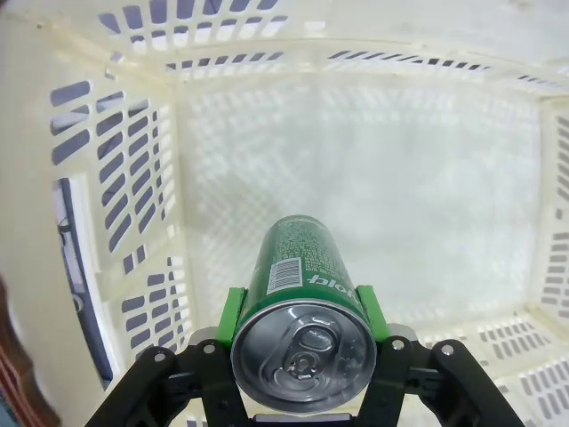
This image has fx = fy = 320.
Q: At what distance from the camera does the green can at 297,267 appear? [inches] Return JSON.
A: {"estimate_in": 5.0}
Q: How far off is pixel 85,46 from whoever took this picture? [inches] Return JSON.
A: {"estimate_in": 4.3}
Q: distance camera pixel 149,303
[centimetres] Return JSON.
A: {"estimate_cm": 18.9}
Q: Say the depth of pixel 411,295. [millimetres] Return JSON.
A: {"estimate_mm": 278}
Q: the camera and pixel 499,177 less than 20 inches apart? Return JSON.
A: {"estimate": true}
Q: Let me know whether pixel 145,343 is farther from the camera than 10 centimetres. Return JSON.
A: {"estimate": true}
